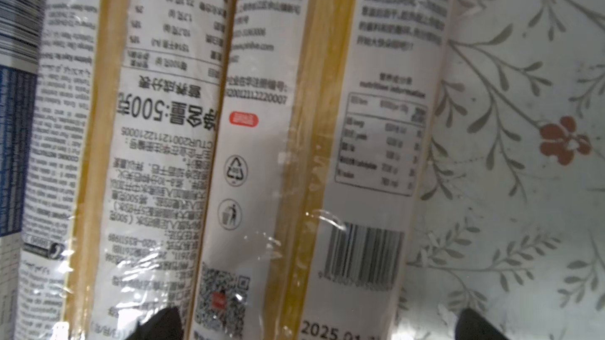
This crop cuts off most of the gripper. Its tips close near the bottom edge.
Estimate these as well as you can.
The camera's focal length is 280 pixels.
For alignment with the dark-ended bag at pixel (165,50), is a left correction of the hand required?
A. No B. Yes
B
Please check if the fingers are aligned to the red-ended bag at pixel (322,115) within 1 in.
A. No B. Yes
A
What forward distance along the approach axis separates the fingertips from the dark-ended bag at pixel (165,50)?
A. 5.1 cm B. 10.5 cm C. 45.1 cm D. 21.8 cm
A
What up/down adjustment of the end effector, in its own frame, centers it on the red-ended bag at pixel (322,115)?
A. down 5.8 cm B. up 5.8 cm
B
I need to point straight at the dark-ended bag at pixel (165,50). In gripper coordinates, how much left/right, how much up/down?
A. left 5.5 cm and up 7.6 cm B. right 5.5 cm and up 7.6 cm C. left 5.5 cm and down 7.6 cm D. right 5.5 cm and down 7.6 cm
A
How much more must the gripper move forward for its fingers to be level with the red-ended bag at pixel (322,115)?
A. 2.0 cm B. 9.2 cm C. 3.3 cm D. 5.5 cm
C
